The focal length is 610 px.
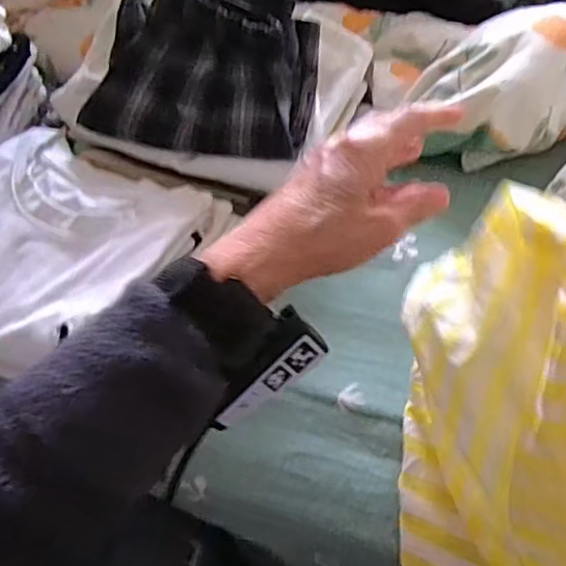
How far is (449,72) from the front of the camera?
0.586 metres

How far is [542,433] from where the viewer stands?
344mm

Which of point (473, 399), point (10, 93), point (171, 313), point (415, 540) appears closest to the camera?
point (171, 313)

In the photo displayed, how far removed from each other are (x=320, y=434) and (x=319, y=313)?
10.2 cm

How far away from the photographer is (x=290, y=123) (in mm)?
539

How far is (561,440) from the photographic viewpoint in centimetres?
33.6

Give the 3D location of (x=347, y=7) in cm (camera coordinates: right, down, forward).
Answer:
(7.8, -33.3, 70.3)

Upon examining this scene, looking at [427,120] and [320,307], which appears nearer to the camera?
[427,120]

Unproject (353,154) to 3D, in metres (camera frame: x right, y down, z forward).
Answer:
(0.037, -0.067, 0.311)

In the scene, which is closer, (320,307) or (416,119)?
(416,119)

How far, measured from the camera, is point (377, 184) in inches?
12.69

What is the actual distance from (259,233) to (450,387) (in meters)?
0.178

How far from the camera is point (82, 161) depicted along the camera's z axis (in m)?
0.570

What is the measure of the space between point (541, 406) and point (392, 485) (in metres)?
0.149

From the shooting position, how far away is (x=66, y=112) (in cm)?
61.3

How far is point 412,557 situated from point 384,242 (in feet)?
0.802

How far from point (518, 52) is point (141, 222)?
1.260 ft

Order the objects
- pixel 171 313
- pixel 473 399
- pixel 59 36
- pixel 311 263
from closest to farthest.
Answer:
1. pixel 171 313
2. pixel 311 263
3. pixel 473 399
4. pixel 59 36

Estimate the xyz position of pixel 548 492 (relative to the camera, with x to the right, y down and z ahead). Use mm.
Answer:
(150, 117, 345)

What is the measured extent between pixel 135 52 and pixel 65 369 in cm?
40.0

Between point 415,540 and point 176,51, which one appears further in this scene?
point 176,51

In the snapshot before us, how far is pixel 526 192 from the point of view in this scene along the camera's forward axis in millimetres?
375

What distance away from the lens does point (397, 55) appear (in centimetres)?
66.3
